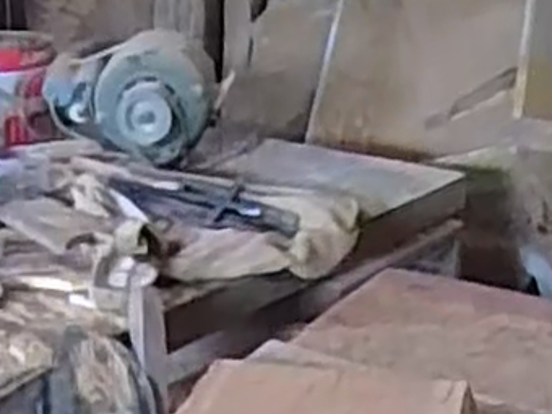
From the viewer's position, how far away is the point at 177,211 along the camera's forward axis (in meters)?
1.316

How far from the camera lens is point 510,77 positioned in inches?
75.95

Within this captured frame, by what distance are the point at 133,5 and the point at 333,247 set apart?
4.020ft

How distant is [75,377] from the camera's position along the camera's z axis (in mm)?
982

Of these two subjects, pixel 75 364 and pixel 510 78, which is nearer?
pixel 75 364

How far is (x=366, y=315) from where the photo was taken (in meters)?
0.797

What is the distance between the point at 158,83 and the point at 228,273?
395mm

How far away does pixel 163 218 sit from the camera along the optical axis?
1294 millimetres

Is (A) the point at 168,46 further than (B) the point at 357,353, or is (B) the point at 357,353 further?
(A) the point at 168,46

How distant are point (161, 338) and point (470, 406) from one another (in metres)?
0.541

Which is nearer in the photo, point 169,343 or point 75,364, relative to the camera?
point 75,364

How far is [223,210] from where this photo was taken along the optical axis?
1.320m

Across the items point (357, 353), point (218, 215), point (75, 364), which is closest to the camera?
point (357, 353)

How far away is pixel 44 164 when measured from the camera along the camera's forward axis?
56.48 inches

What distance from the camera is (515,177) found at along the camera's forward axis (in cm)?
182.0

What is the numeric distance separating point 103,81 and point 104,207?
294mm

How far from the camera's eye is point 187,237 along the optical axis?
1.226 m

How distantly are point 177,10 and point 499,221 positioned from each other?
723mm

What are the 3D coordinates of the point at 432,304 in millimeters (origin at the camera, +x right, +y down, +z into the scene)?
(113, 70, 815)

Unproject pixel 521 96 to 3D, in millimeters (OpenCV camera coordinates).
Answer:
(424, -191, 1934)

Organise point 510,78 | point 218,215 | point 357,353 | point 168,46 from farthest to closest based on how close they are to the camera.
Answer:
point 510,78
point 168,46
point 218,215
point 357,353

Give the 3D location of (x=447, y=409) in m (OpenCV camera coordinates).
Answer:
(0.094, 0.111, 0.619)

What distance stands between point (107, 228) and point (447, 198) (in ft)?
1.702
